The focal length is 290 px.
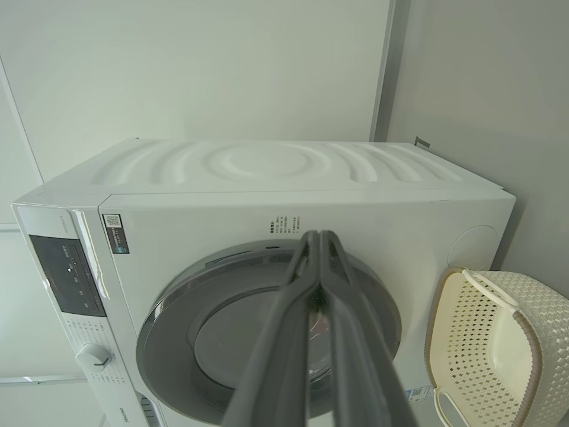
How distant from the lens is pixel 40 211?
34.4 centimetres

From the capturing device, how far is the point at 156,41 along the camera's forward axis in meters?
0.752

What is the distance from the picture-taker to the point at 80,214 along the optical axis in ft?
1.135

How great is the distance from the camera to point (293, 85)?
0.790m

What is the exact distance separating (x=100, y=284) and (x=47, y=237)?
8.4cm

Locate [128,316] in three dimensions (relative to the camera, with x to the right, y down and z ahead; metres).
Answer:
(-0.213, 0.142, 0.414)

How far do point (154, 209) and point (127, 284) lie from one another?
4.67 inches

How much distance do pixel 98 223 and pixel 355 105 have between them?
2.336 feet

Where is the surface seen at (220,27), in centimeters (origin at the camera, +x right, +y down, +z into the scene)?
(-16.2, -47.0, 74.2)

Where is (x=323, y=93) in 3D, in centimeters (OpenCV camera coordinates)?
(11.0, -33.5, 80.7)

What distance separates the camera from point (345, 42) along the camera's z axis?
75.8cm

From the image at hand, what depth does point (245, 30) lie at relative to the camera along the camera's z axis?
2.483ft

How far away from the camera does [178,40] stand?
2.462 ft

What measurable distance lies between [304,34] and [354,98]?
0.695ft

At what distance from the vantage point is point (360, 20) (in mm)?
739

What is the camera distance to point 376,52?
2.539 ft
